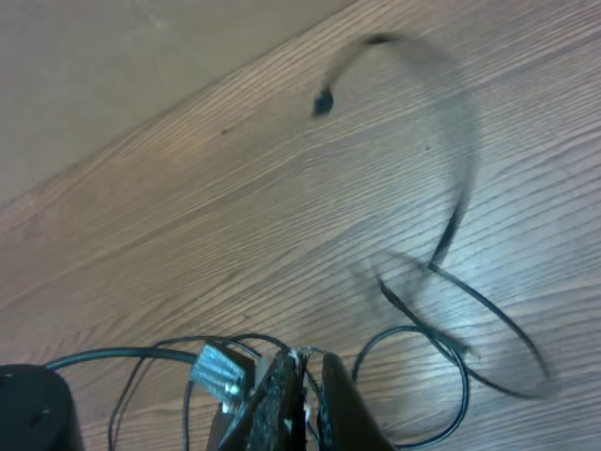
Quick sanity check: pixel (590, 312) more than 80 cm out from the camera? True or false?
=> false
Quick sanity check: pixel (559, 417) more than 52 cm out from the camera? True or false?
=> false
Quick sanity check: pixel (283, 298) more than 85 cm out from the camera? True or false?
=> false
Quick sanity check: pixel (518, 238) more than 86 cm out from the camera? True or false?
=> false
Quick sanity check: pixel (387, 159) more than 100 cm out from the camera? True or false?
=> false
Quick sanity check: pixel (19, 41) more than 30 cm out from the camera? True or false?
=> true
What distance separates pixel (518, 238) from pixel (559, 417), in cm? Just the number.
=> 15.0
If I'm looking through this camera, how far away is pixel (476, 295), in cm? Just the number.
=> 36.2
